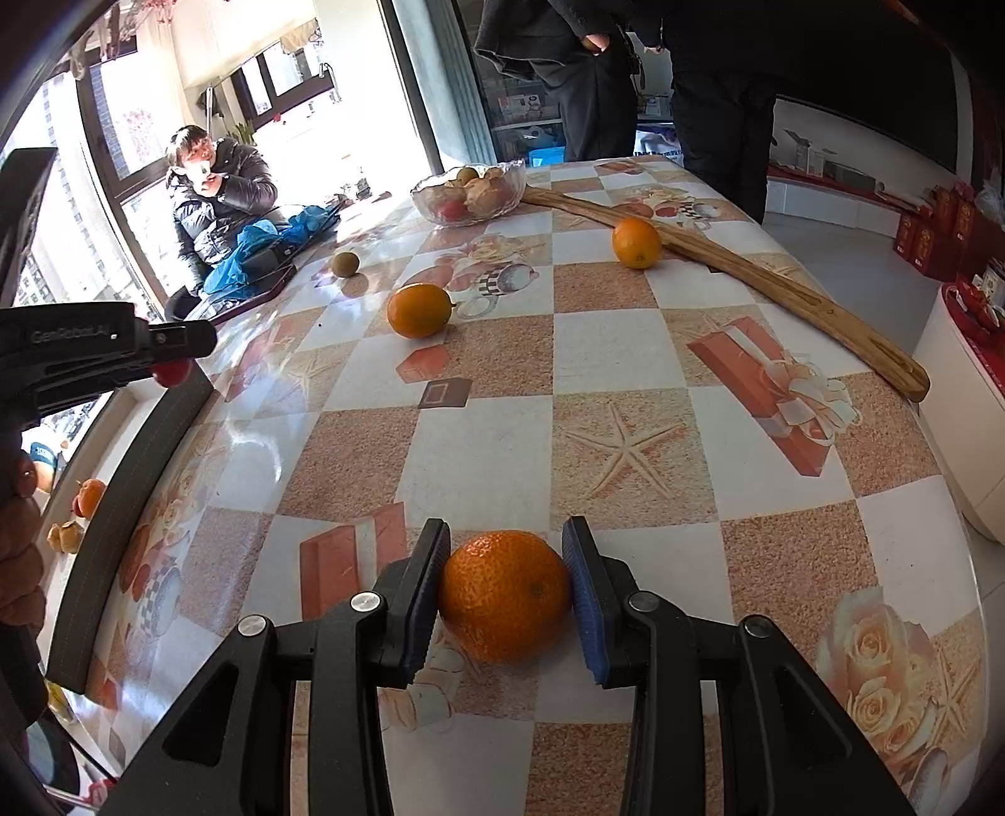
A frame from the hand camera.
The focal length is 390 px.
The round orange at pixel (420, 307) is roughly 38 mm across.
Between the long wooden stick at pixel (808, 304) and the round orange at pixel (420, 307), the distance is 224 mm.
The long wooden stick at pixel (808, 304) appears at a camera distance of 164 mm.
